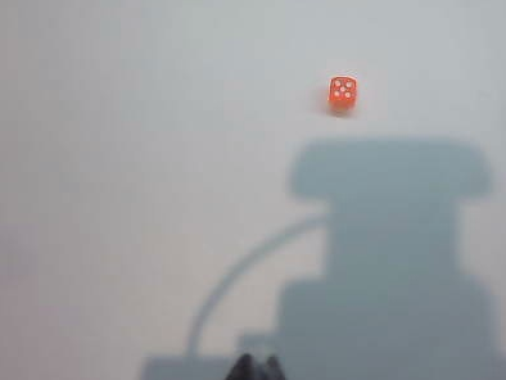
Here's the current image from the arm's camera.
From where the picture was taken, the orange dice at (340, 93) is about 0.27 meters away.
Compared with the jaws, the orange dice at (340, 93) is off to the right.
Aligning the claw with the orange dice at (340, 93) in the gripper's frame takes 0.02 meters to the right and 0.04 meters down.
